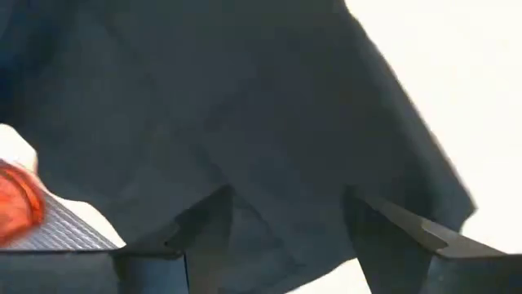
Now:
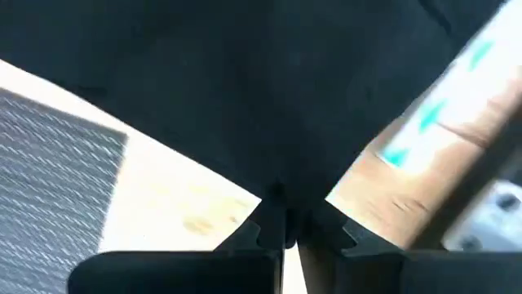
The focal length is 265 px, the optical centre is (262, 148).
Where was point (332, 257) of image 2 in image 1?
on the gripper
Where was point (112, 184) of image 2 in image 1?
out of view
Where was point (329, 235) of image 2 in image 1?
on the gripper
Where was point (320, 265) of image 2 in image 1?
on the gripper
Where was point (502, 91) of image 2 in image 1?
out of view
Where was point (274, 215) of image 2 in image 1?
on the gripper
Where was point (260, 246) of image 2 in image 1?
on the gripper
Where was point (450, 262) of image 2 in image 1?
on the gripper
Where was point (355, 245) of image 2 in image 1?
on the gripper
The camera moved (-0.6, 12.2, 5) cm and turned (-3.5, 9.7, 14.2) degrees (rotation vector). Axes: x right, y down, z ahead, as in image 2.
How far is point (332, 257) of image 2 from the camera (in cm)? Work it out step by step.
Same point in image 1: it moves with the camera, so can't triangulate
Depth ~ 6.0 cm
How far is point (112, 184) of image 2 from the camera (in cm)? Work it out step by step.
Same point in image 1: out of view, so can't triangulate
Depth ~ 16.2 cm
